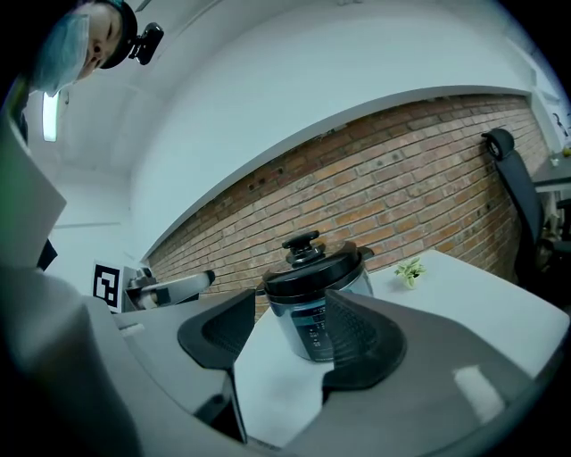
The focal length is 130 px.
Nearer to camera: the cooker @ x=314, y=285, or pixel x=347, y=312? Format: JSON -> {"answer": "pixel x=347, y=312"}
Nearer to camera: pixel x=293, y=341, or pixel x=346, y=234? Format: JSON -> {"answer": "pixel x=293, y=341"}
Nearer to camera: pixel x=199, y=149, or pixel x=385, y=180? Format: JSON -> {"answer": "pixel x=385, y=180"}
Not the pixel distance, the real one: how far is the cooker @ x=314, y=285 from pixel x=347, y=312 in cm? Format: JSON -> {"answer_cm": 15.1}
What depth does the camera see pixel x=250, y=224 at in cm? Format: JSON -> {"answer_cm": 75.4}
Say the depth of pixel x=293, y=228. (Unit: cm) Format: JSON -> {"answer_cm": 66.2}
